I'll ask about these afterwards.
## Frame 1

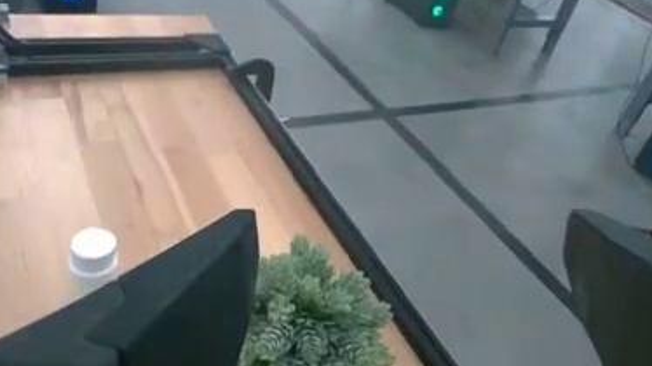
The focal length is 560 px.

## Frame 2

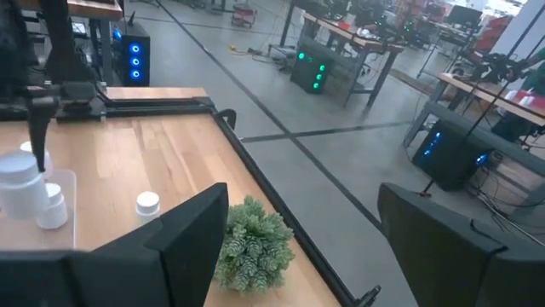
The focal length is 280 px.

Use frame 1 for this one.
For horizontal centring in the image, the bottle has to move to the right.
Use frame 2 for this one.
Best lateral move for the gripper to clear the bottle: right.
